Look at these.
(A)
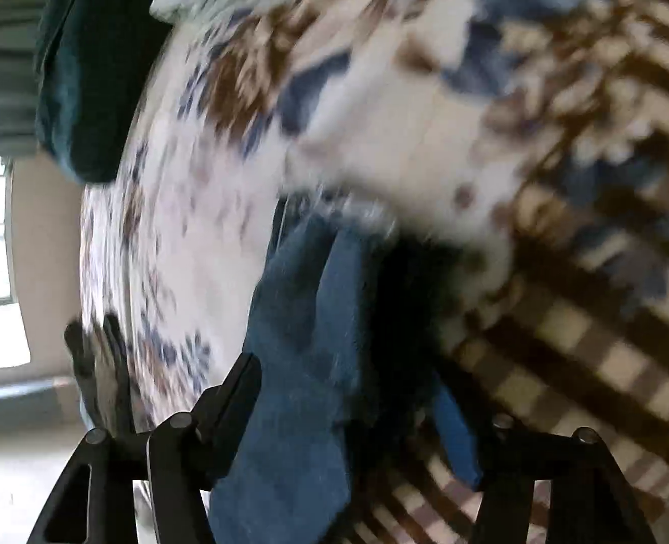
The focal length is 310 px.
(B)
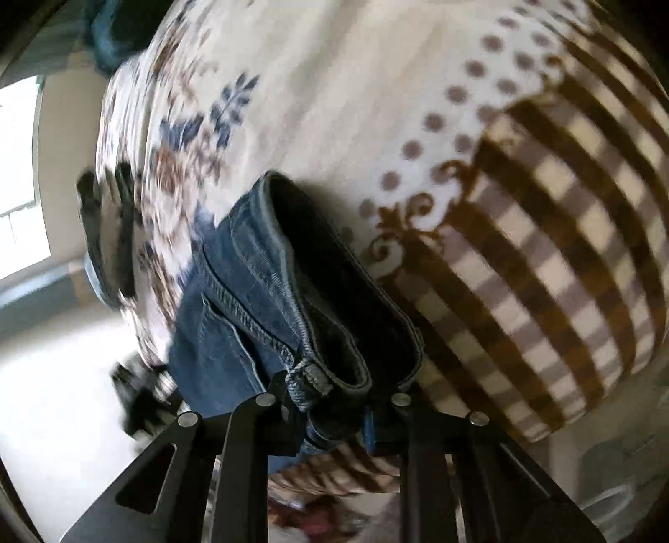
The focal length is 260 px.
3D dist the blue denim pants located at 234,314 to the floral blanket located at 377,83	15.9 cm
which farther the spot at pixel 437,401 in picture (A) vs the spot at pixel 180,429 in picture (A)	the spot at pixel 437,401 in picture (A)
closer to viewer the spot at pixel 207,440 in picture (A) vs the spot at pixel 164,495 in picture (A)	the spot at pixel 164,495 in picture (A)
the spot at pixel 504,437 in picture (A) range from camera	5.8 cm
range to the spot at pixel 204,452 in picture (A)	6.1 cm
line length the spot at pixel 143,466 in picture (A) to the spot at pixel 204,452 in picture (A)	1.8 cm
